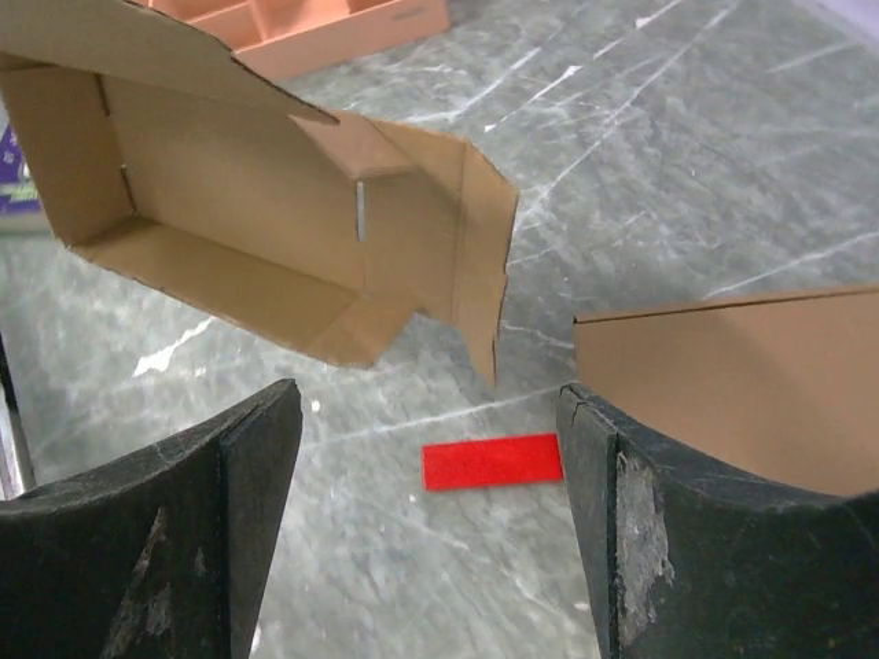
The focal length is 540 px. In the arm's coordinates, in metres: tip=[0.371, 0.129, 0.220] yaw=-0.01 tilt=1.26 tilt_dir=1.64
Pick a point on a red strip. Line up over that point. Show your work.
Red strip: at (504, 460)
Where the gripper would land: (516, 468)
Gap right in the image ≈ -0.007 m
Gap up in the image ≈ 0.005 m
Image right, in the arm's axes = (cos(yaw), sin(yaw)) = (cos(-0.01), sin(-0.01)) = (1.000, -0.010)
Image up, in the arm's axes = (-sin(yaw), cos(yaw)) = (0.010, 1.000)
Move = gap right × image right + gap up × image up = -0.007 × (1.000, -0.010) + 0.005 × (0.010, 1.000) = (-0.007, 0.005) m
Goal = tip + move = (0.371, 0.129) + (-0.007, 0.005) = (0.364, 0.134) m
Length of the move = √((-0.007)² + 0.005²) = 0.009 m
Lined up before the move (within 0.02 m)? 0.009 < 0.02, so yes
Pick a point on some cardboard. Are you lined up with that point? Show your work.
Cardboard: at (309, 225)
Where the gripper would land: (516, 468)
Gap right in the image ≈ -0.089 m
Gap up in the image ≈ 0.110 m
Image right, in the arm's axes = (cos(yaw), sin(yaw)) = (cos(-0.01), sin(-0.01)) = (1.000, -0.010)
Image up, in the arm's axes = (-sin(yaw), cos(yaw)) = (0.010, 1.000)
Move = gap right × image right + gap up × image up = -0.089 × (1.000, -0.010) + 0.110 × (0.010, 1.000) = (-0.088, 0.111) m
Goal = tip + move = (0.371, 0.129) + (-0.088, 0.111) = (0.283, 0.240) m
Length of the move = √((-0.088)² + 0.111²) = 0.142 m
Lined up (within 0.02 m)? 0.142 ≥ 0.02, so no
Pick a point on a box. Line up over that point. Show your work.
Box: at (282, 37)
Where the gripper would land: (516, 468)
Gap right in the image ≈ -0.190 m
Gap up in the image ≈ 0.371 m
Image right, in the arm's axes = (cos(yaw), sin(yaw)) = (cos(-0.01), sin(-0.01)) = (1.000, -0.010)
Image up, in the arm's axes = (-sin(yaw), cos(yaw)) = (0.010, 1.000)
Move = gap right × image right + gap up × image up = -0.190 × (1.000, -0.010) + 0.371 × (0.010, 1.000) = (-0.186, 0.373) m
Goal = tip + move = (0.371, 0.129) + (-0.186, 0.373) = (0.185, 0.502) m
Length of the move = √((-0.186)² + 0.373²) = 0.417 m
Lined up before the move (within 0.02 m)? 0.417 ≥ 0.02, so no
